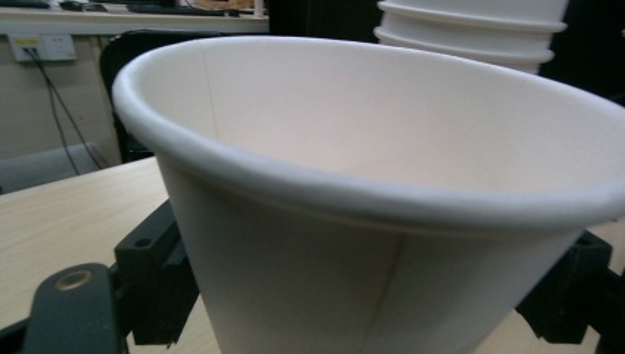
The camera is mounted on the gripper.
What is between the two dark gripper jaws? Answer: A white paper cup
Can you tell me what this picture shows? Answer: A white paper cup sits between the dark jaws of a gripper, with a stack of similar cups and a light wooden tabletop behind it.
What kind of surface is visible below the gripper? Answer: A light wooden tabletop
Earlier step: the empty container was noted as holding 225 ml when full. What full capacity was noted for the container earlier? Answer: 225 ml
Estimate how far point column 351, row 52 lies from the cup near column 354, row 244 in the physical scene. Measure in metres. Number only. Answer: 0.076
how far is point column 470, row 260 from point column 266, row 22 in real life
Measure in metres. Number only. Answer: 1.945
